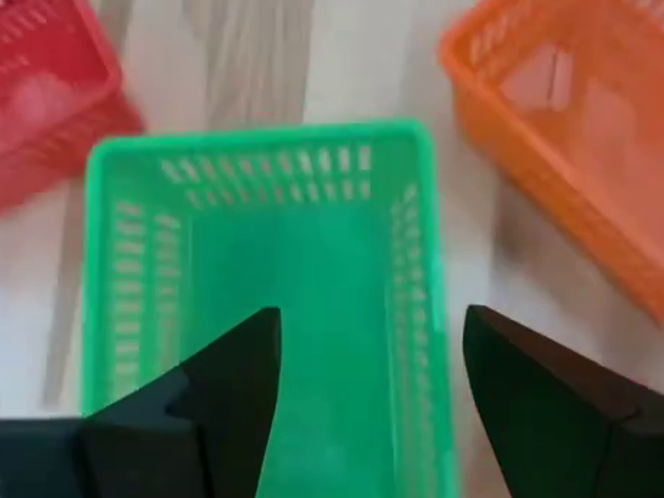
How far would I have to move to get from pixel (334, 238) to pixel (481, 44) in a straight line? I need it in cm. around 9.8 cm
How far would I have to move to get from pixel (543, 39) to pixel (559, 426) in a straight line? I need it in cm. around 19.4 cm
How far would I have to move to get from pixel (262, 298) to pixel (488, 128) in a straight line? I need it in cm. around 11.6 cm
Check whether the distance from the camera to pixel (262, 298) is below 9 cm. no
I'd like the distance from the camera to pixel (615, 162). I need it in cm. around 20.1 cm
Range to pixel (543, 39)? I need it in cm. around 20.9 cm
Camera-to-pixel (488, 128) range? I need it in cm. around 18.5 cm
